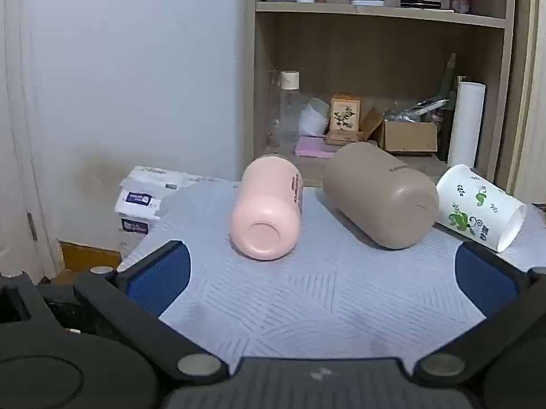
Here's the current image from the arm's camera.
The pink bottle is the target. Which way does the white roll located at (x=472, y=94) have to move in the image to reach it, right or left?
left
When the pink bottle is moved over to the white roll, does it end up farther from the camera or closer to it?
farther
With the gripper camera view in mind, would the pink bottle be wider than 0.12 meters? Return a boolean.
false
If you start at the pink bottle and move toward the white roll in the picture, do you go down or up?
up
